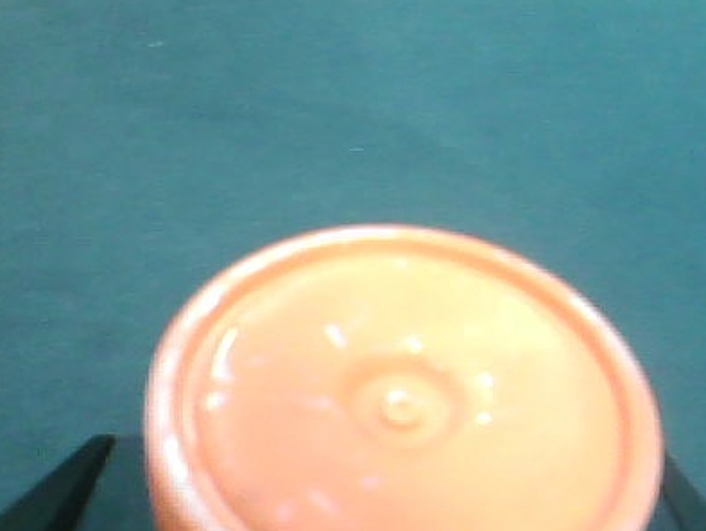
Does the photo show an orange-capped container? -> Yep
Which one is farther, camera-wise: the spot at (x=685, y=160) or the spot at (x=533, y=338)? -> The spot at (x=685, y=160) is further.
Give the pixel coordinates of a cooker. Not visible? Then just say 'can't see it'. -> can't see it
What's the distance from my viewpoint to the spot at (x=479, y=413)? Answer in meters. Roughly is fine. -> About 0.09 metres.
